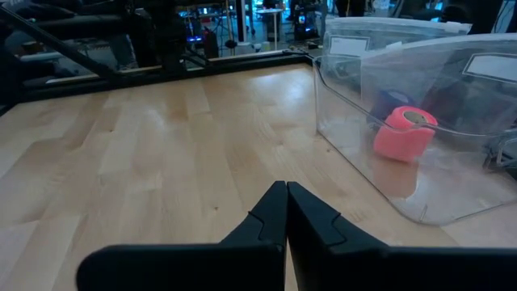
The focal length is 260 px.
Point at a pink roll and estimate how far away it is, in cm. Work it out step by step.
Position in the image: (401, 145)
Opposite edges: (393, 158), (418, 108)
Span in the image = √((418 - 393)² + (158 - 108)²) = 56 px
Real span ≈ 6.7 cm
Depth = focal length × real span / span in the image = 260 × 6.7 / 56 = 31.1 cm
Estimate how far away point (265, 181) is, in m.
0.318
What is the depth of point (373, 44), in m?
0.331
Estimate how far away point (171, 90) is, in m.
0.611
